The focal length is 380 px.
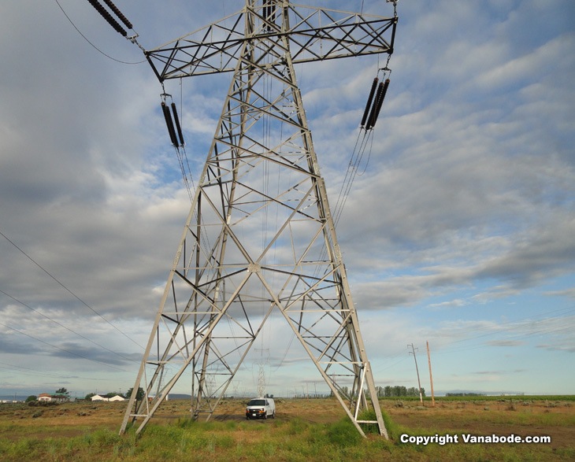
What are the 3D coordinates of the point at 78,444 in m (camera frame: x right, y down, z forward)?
(-8.07, 8.24, 14.81)

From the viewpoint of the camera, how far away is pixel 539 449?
14.6 metres

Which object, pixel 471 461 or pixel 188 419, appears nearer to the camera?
pixel 471 461

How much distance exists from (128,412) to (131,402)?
0.38 meters

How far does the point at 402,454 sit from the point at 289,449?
13.4ft

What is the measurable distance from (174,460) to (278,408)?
40.4 m

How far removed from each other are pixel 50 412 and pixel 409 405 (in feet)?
155

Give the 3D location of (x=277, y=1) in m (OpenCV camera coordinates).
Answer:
(-0.56, -13.12, 21.97)

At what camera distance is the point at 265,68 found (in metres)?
19.9

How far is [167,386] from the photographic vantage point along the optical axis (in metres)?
14.9

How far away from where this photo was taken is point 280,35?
61.9 feet

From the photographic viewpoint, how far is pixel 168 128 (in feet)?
64.8

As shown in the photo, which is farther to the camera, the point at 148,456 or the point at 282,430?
the point at 282,430

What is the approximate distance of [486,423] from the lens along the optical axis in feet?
85.1

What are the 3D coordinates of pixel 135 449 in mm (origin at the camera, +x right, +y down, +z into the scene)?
(-5458, 7814, 13742)

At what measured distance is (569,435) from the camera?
19328mm

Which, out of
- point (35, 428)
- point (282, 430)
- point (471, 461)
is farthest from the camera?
point (35, 428)

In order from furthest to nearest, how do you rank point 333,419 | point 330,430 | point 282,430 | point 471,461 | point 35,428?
1. point 333,419
2. point 35,428
3. point 282,430
4. point 330,430
5. point 471,461

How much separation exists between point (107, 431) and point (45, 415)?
3230cm

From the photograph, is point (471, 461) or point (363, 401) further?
point (363, 401)

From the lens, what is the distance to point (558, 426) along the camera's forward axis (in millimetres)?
23641

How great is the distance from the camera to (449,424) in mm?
24594

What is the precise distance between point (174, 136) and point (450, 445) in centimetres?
1864
